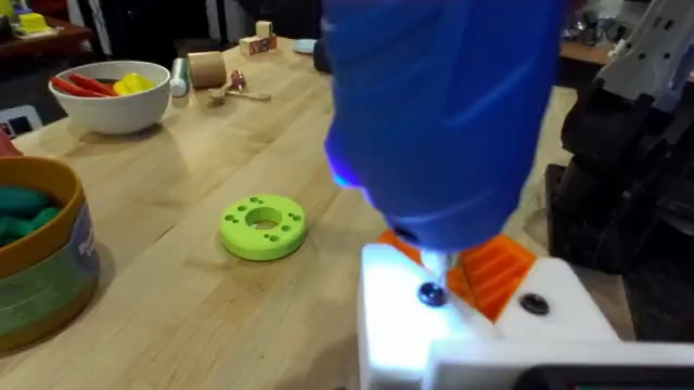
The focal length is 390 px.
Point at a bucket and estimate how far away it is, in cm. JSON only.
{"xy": [38, 255], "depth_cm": 26.6}
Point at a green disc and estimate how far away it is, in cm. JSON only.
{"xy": [262, 226], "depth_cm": 42.4}
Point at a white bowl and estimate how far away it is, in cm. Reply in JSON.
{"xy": [114, 99], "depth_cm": 49.9}
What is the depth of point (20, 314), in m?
0.277
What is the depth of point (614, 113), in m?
0.382
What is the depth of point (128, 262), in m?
0.375
